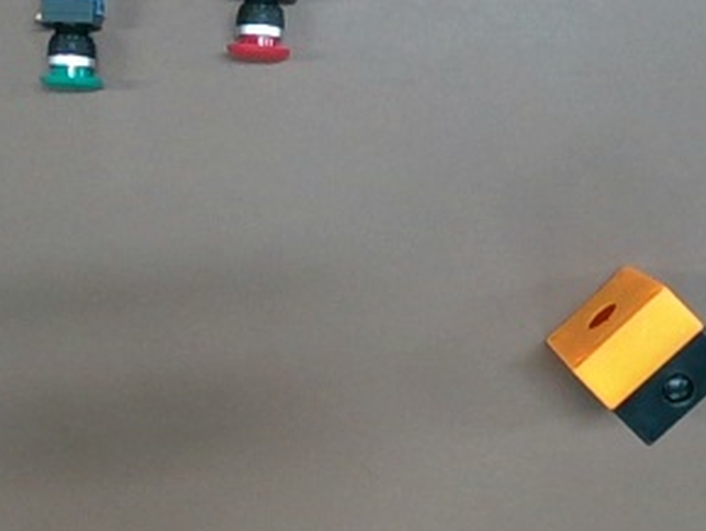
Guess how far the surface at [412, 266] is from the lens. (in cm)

About 61.8 cm

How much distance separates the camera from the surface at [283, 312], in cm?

About 62.1 cm

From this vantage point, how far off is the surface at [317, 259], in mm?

About 615 mm

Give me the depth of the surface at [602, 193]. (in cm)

About 61.2 cm

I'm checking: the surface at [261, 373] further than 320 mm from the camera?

Yes

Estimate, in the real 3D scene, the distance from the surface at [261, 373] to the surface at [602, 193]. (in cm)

About 25.0 cm

